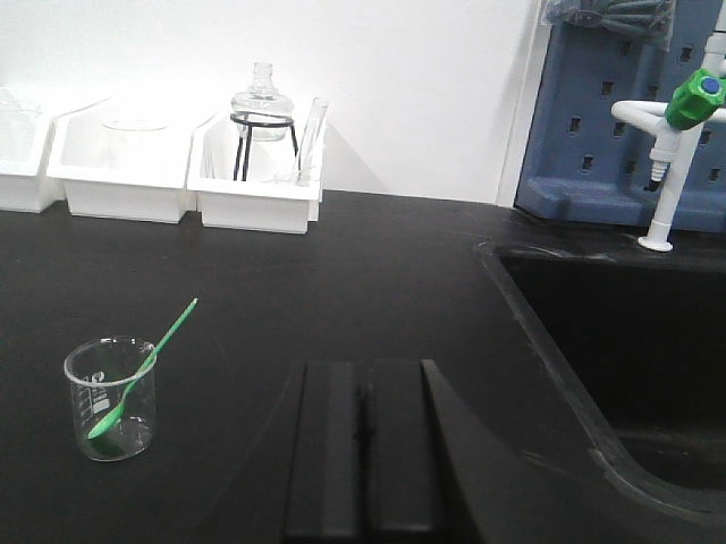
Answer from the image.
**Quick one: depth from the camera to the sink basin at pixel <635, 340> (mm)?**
782

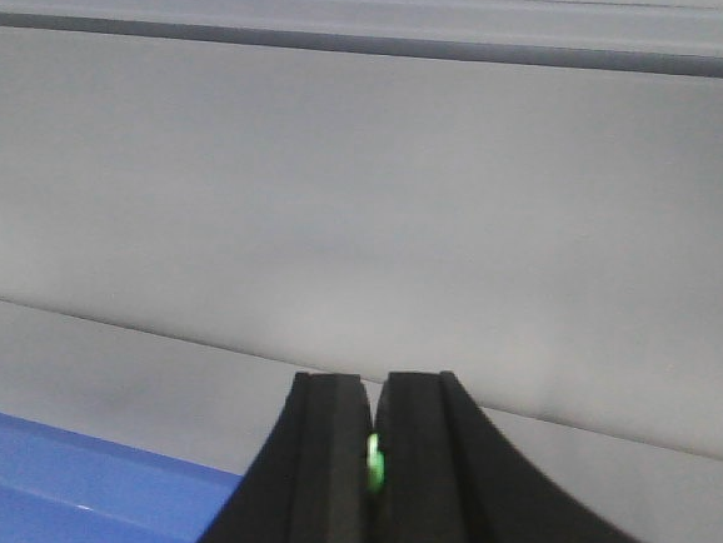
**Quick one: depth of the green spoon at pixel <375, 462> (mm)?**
94

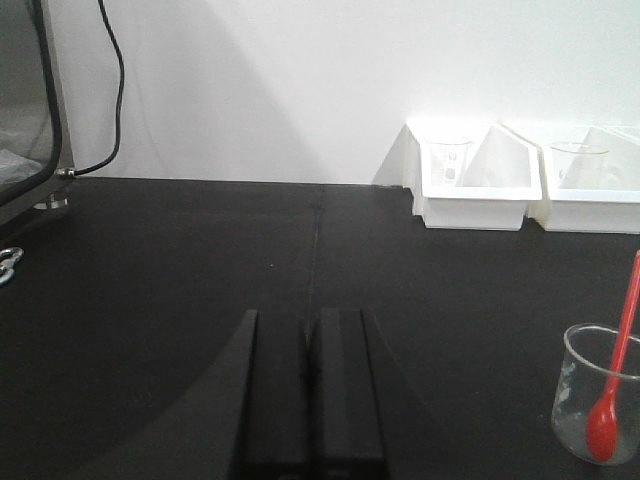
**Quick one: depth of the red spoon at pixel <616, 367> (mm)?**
321

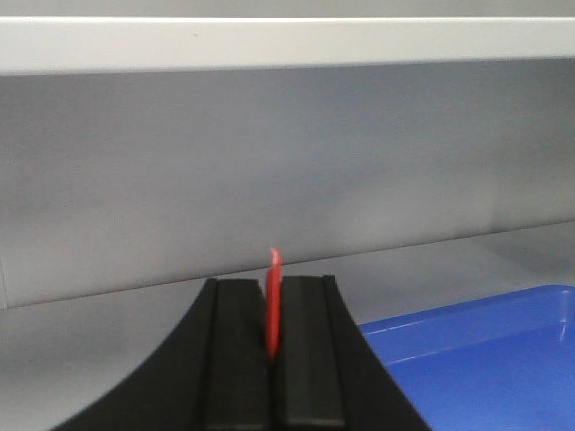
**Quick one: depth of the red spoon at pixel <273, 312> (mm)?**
99

